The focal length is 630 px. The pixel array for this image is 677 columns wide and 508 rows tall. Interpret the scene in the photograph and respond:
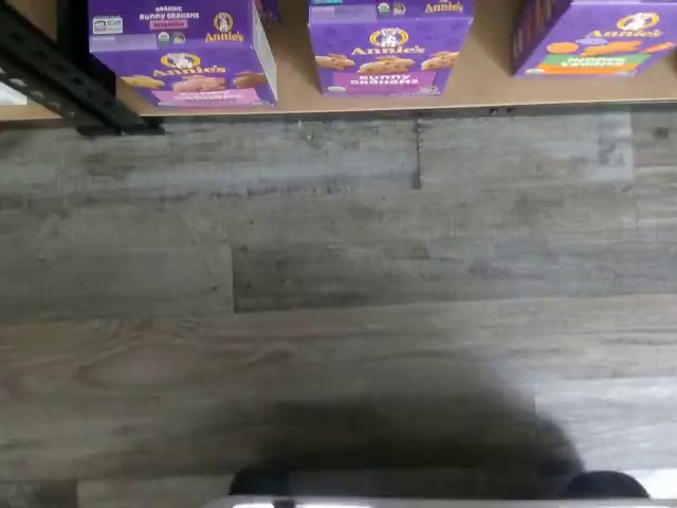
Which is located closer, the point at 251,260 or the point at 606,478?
the point at 606,478

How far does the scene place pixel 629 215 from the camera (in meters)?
0.793

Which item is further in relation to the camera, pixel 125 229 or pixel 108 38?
pixel 125 229

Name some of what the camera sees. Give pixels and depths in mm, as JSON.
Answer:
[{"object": "grey wood-grain plank floor", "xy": [340, 295], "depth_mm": 792}]

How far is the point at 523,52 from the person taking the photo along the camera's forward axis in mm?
687

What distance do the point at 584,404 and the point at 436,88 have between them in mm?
418

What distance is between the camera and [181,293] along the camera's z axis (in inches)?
31.40

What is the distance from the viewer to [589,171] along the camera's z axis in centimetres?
79.7

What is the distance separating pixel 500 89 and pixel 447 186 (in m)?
0.131

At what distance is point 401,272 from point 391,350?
0.320 feet

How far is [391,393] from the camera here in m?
0.784

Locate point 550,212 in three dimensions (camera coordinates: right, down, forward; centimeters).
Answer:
(25.2, -6.6, 79.4)

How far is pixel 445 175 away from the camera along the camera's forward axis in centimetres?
79.9

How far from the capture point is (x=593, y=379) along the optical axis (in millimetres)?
783

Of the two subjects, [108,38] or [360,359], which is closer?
[108,38]

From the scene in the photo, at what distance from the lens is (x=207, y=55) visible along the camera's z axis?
55.6cm

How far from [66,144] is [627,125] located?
2.314 feet

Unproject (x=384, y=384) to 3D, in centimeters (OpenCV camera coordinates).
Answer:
(4.5, 14.7, 78.5)
